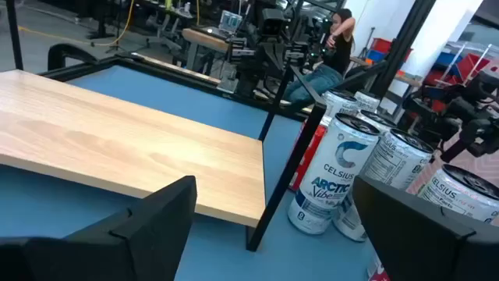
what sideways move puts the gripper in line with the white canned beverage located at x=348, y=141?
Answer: right: 9.7 centimeters
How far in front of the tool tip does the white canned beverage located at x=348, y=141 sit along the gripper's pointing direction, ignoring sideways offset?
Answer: 16.8 centimeters
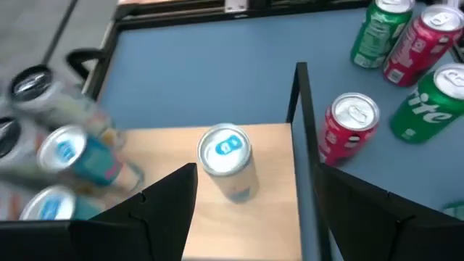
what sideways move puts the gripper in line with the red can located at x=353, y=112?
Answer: right: 13.3 centimeters
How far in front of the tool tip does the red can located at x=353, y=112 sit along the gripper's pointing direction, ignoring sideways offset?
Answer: 17.7 centimeters
